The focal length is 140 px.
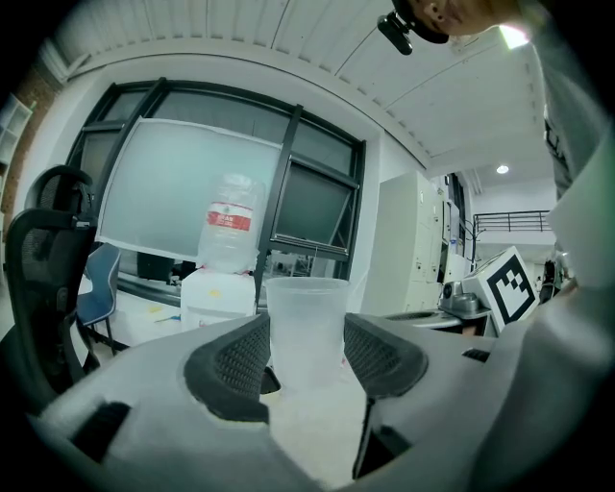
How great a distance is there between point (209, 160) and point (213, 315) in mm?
1248

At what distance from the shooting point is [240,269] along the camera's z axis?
2.097ft

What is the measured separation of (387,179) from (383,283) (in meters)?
1.11

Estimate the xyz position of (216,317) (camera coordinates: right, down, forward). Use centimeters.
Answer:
(-37.4, 29.8, 50.2)

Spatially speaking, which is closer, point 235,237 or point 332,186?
point 235,237

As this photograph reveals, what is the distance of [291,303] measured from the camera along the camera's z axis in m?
0.08

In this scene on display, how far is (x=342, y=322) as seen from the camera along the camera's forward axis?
3.66 inches

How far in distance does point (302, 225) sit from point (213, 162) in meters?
1.04

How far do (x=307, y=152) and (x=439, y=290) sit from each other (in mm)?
2101

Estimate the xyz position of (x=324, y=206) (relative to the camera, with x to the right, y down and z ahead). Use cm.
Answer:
(18.1, -43.8, 159.9)

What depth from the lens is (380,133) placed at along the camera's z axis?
139.1 centimetres

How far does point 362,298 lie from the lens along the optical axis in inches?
50.70

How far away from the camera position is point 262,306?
132.7 centimetres

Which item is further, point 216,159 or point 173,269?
point 173,269

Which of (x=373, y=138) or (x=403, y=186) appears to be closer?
(x=403, y=186)

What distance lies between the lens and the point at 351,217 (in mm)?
1567

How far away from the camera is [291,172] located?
1.39 metres
